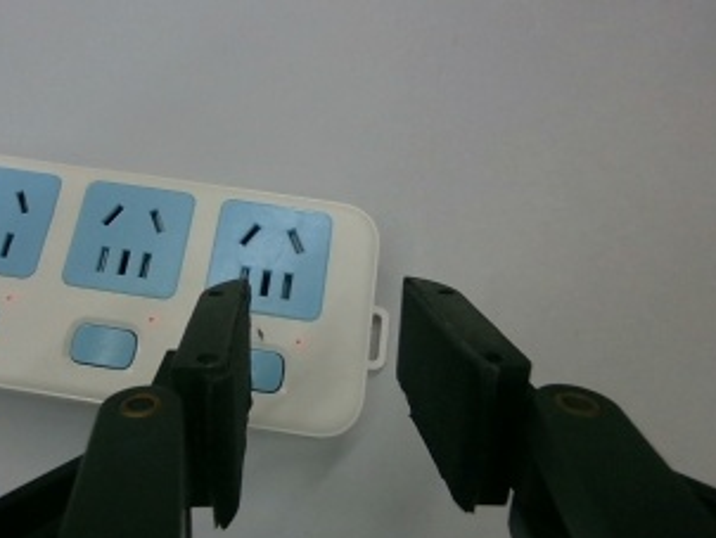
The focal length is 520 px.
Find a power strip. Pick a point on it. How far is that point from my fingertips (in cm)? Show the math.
Where the fingertips would meet: at (328, 318), depth ≈ 11.4 cm
Power strip: at (10, 273), depth ≈ 15.1 cm
Forward = object depth − fingertip depth = 15.1 − 11.4 = 3.7 cm
Right of the fingertips ≈ -9.0 cm
Down from the fingertips ≈ -1.1 cm
Total distance = √(forward² + right² + down²) = √(3.7² + (-9.0)² + (-1.1)²) = 9.8 cm
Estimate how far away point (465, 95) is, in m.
0.209
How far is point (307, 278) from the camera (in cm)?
15.2
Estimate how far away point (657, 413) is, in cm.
17.3
